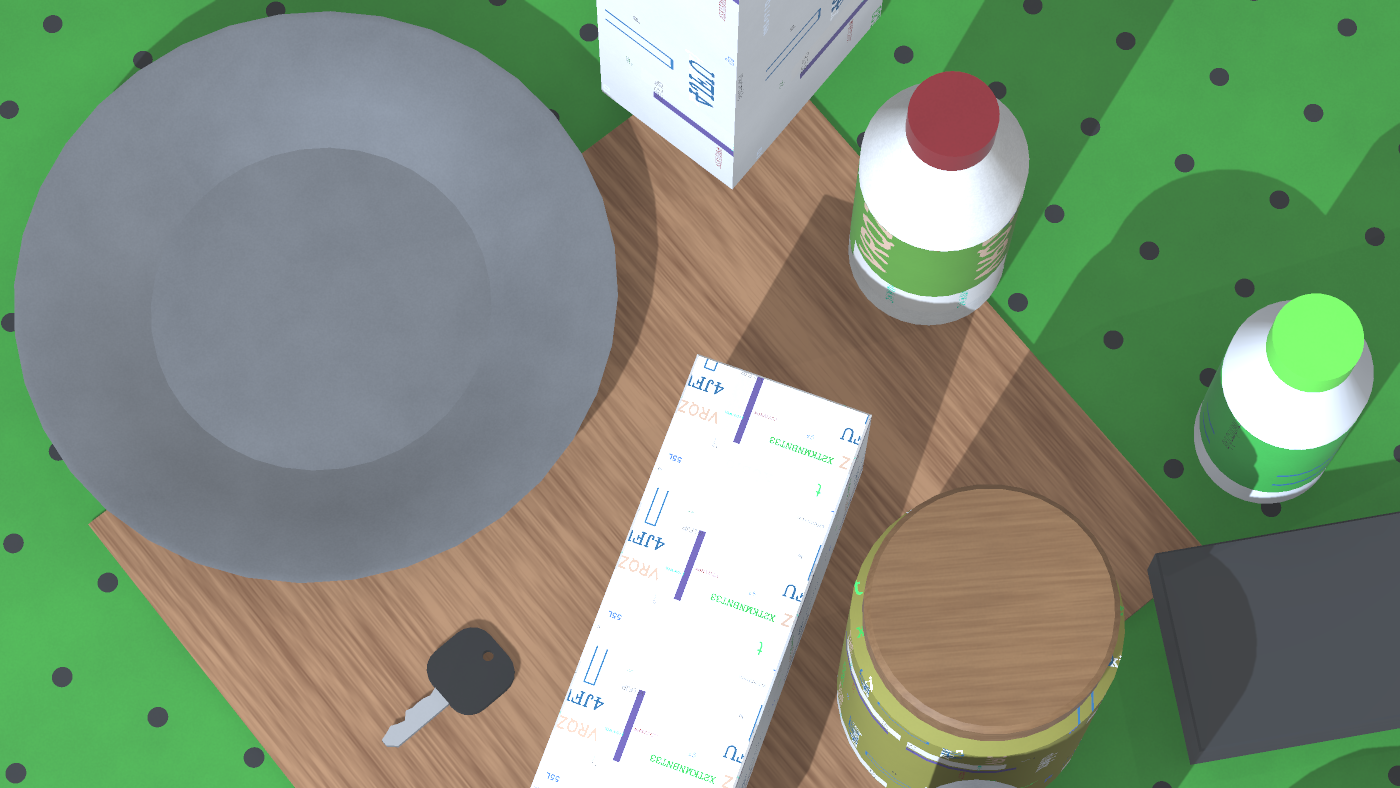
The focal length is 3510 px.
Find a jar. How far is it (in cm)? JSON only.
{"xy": [978, 641], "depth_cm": 109.7}
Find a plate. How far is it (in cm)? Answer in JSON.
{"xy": [315, 297], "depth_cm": 126.1}
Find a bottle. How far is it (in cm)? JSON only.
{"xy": [936, 199], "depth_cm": 116.4}
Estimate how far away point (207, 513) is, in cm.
122.6
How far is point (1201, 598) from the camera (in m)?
1.209
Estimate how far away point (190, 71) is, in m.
1.270
